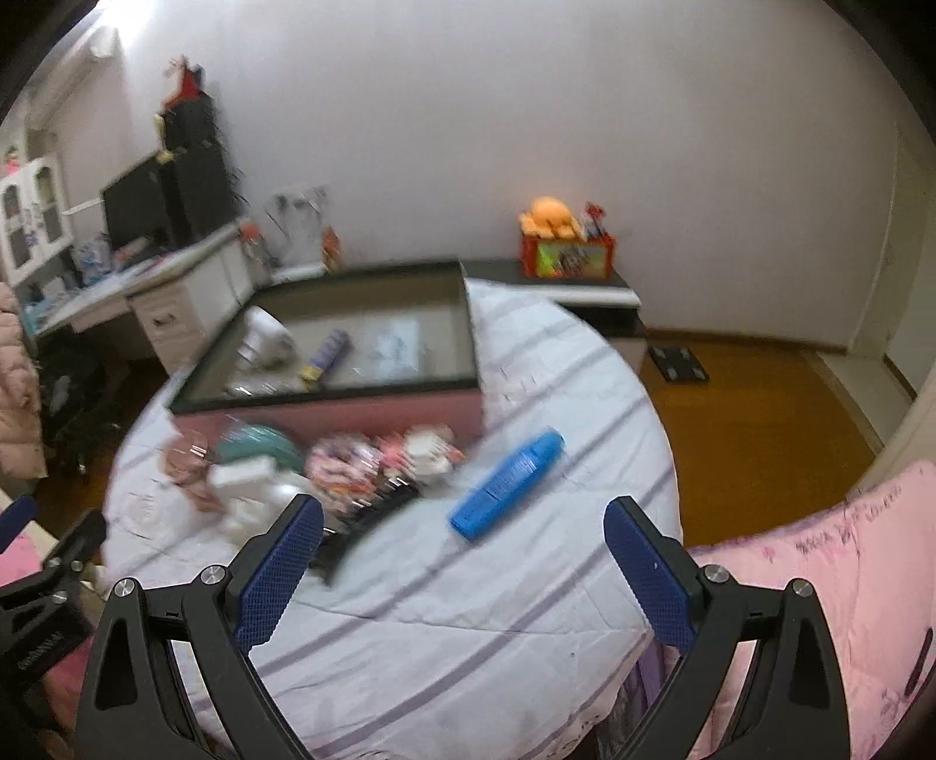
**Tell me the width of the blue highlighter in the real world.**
26 millimeters

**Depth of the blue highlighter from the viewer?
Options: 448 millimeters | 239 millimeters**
239 millimeters

